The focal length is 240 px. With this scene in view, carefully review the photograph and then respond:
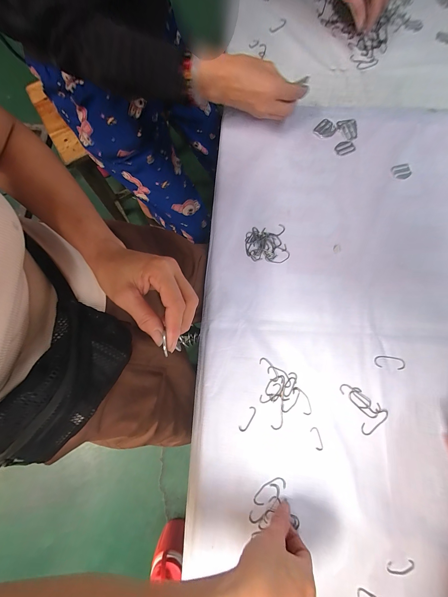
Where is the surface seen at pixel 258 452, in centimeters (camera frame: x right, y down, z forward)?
(4.6, 20.4, 31.2)

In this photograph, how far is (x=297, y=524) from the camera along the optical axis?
0.294 m

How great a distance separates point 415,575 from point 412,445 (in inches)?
5.55

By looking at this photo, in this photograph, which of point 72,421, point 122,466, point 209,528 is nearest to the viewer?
point 72,421

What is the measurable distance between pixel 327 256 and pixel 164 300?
264 mm

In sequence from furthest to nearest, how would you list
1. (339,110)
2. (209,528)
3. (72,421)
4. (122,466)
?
(122,466), (339,110), (209,528), (72,421)

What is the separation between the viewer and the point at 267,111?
0.346 meters

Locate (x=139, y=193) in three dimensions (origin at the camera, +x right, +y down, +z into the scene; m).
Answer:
(-0.218, -0.271, 0.606)

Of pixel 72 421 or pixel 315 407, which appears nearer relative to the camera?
pixel 72 421

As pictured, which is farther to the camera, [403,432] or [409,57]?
[409,57]

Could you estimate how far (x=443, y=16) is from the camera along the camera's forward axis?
0.436 m

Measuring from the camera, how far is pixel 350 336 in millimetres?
338

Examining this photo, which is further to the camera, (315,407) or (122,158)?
(122,158)

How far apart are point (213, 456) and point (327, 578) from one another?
190 mm

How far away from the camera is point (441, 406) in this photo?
1.046 feet

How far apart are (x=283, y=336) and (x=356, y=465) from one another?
0.187m

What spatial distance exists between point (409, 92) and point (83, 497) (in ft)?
5.472

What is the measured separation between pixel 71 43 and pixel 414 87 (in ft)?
1.739

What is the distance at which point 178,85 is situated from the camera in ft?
1.092

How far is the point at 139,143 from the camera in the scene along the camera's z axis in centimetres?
51.2

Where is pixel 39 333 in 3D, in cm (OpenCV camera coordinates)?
(-20.2, 3.8, 25.8)

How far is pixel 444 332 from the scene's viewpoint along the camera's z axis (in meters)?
0.337

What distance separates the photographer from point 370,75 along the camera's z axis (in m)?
0.413
